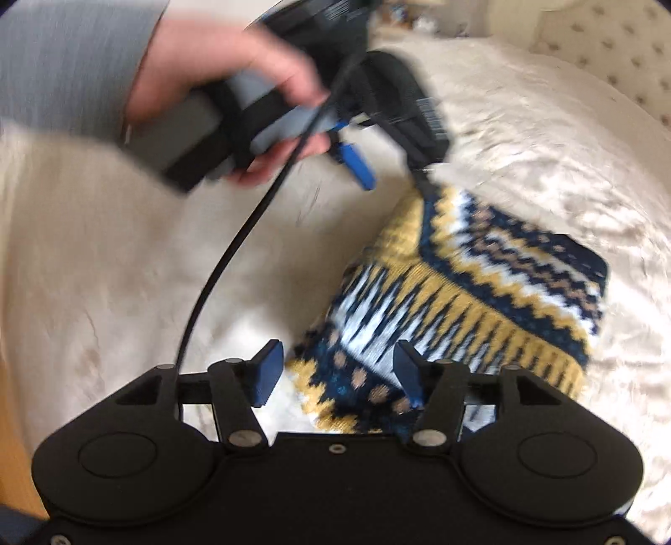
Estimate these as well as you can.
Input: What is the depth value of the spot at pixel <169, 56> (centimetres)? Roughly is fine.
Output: 9 cm
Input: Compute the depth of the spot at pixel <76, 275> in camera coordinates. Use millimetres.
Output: 221 mm
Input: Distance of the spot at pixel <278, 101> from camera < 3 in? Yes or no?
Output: no
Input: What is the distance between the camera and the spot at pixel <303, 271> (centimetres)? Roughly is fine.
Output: 25 cm
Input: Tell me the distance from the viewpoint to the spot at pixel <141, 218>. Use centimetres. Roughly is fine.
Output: 27 cm
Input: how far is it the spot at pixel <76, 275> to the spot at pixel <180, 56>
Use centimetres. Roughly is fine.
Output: 24 cm
